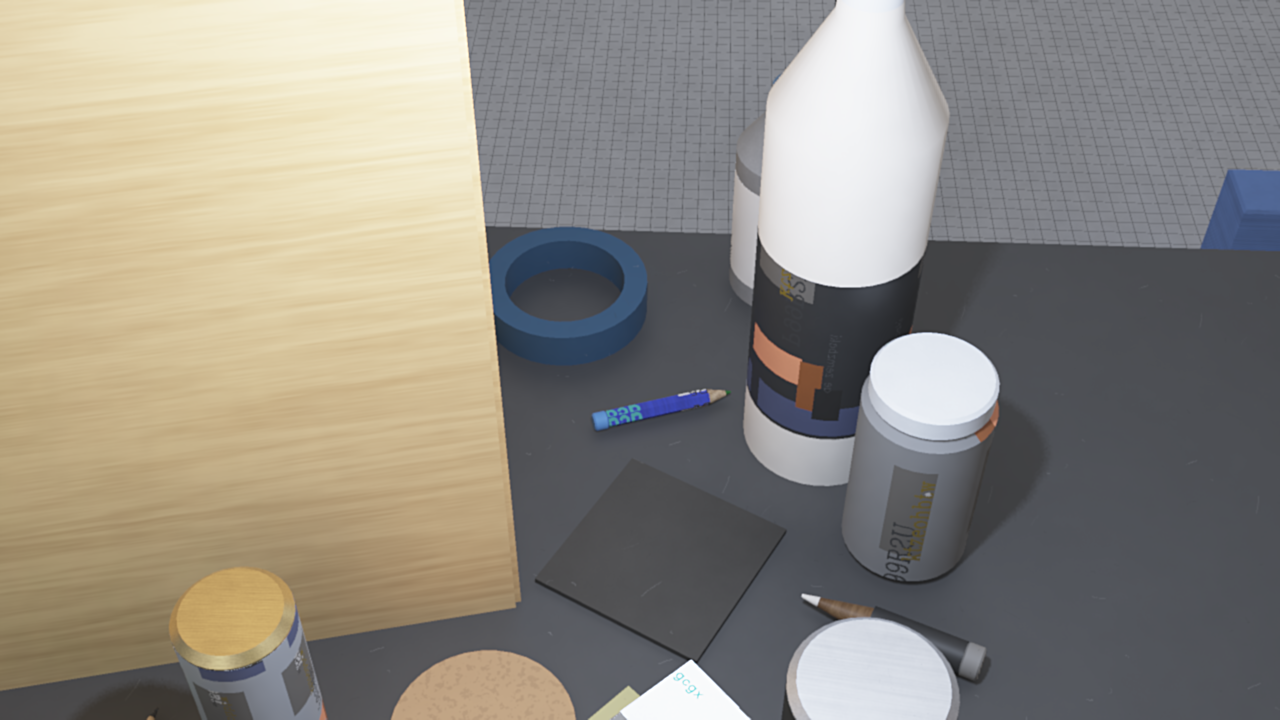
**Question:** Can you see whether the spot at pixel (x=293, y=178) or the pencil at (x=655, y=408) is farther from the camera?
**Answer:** It would be the pencil at (x=655, y=408).

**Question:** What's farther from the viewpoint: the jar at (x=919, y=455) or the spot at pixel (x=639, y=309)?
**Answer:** The farther one is the spot at pixel (x=639, y=309).

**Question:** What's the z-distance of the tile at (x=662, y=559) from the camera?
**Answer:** About 32 inches from the camera.

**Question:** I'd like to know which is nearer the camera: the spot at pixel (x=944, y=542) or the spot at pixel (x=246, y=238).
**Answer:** The spot at pixel (x=246, y=238) sits closer.

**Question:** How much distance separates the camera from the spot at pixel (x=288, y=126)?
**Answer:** It's roughly 22 inches from the lens.

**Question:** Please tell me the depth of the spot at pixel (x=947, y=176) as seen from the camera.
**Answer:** It's about 100 inches away.

